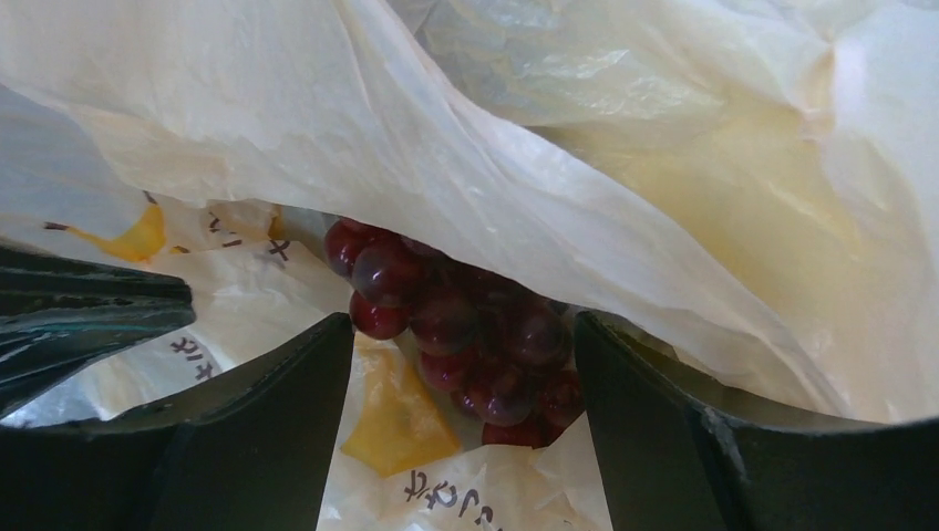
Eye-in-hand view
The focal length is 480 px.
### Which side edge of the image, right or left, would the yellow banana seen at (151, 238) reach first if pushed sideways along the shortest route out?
left

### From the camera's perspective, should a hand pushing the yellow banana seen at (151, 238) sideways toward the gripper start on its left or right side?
left

